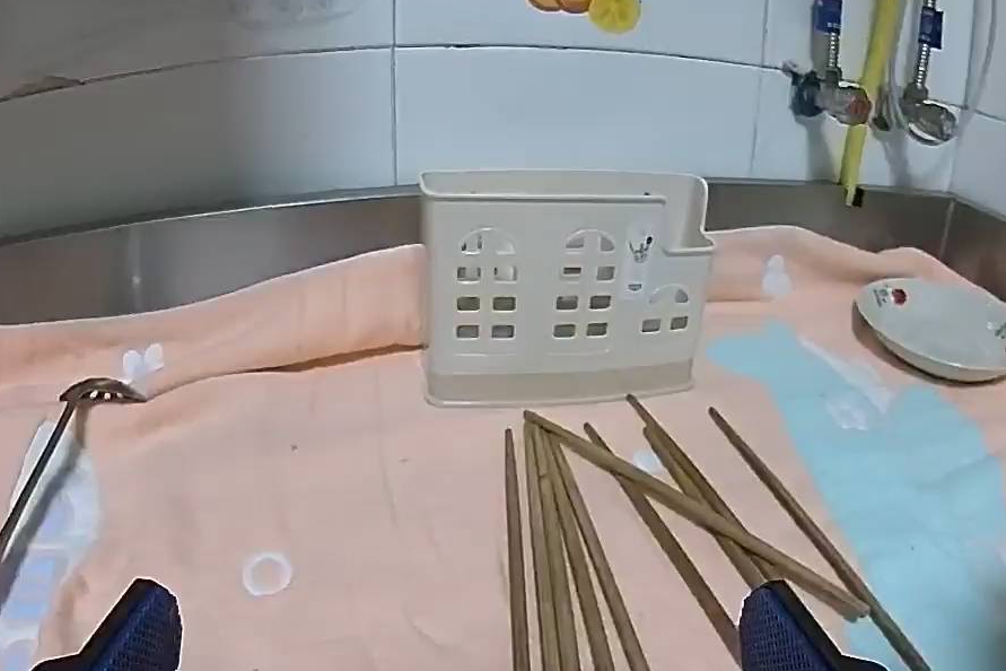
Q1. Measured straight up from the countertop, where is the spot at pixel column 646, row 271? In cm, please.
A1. 9.0 cm

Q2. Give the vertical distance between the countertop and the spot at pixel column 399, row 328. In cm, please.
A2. 2.0 cm

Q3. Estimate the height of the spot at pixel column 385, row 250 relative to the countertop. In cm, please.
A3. 7.1 cm

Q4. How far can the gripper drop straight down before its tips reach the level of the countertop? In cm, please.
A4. 14.5 cm

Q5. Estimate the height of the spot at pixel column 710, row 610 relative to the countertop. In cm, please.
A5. 0.0 cm

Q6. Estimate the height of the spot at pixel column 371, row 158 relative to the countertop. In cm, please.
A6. 13.4 cm

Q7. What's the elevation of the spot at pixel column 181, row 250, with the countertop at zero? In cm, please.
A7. 8.6 cm

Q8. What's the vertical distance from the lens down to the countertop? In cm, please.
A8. 24.2 cm

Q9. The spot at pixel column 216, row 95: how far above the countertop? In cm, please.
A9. 19.3 cm

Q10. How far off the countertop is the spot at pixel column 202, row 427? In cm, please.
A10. 0.0 cm

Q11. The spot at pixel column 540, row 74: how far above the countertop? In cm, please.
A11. 19.7 cm

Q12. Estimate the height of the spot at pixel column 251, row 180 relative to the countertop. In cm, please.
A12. 12.6 cm

